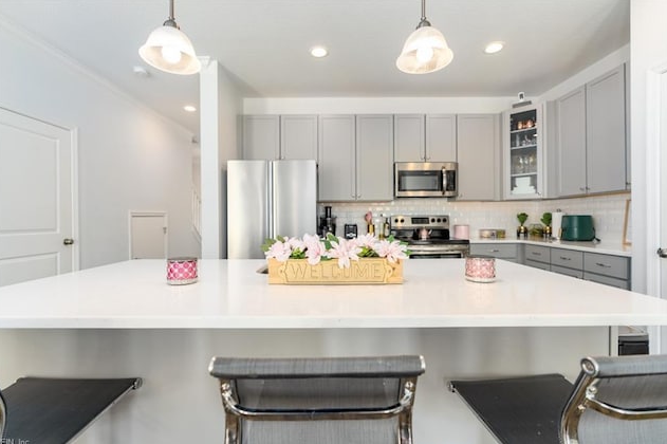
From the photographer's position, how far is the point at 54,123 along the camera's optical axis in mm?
2742

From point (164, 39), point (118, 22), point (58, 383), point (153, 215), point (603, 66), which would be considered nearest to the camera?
point (58, 383)

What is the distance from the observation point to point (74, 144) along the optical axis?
2.99m

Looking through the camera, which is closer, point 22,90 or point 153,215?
point 22,90

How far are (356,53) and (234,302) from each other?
2.53m

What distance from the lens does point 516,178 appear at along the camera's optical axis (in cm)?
356

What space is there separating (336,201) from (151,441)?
285 centimetres

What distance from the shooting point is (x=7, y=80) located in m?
2.31

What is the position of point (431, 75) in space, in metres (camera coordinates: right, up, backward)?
(0.98, 1.45, -3.15)

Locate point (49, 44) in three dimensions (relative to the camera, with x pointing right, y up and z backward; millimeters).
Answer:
(-2335, 1453, -2584)

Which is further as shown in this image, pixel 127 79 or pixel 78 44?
pixel 127 79

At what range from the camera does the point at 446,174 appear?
11.7 ft

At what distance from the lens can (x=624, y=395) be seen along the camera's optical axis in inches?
24.0

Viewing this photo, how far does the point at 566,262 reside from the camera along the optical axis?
9.14 ft

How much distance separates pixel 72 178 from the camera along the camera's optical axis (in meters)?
2.99

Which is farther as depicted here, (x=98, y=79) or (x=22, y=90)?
(x=98, y=79)

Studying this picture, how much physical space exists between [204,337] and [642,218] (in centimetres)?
253

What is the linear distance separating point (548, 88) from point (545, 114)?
480 mm

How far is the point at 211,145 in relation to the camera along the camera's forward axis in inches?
113

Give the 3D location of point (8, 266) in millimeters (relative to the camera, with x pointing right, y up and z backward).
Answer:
(-2446, -339, -2365)

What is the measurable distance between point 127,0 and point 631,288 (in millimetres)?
3852

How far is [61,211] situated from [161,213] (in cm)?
157

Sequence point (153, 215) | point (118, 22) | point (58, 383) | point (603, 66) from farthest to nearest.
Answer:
1. point (153, 215)
2. point (603, 66)
3. point (118, 22)
4. point (58, 383)
